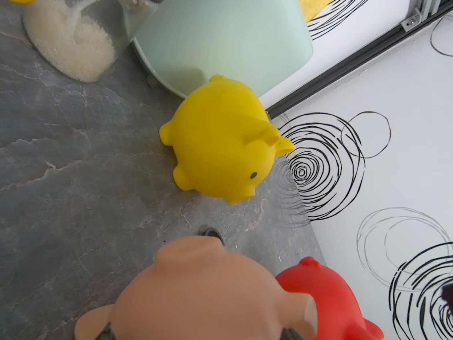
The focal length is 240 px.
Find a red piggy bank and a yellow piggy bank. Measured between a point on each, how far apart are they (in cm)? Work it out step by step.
Red piggy bank: pixel (348, 336), depth ≈ 24.0 cm
Yellow piggy bank: pixel (219, 133), depth ≈ 22.1 cm
Offset across the image ≈ 22.3 cm
Depth offset = 24.0 − 22.1 = 1.9 cm
Distance = √(offset across the image² + depth offset²) = √(22.3² + 1.9²) = 22.4 cm
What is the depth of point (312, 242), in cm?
63.5
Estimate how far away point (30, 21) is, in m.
0.172
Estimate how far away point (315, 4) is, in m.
0.292
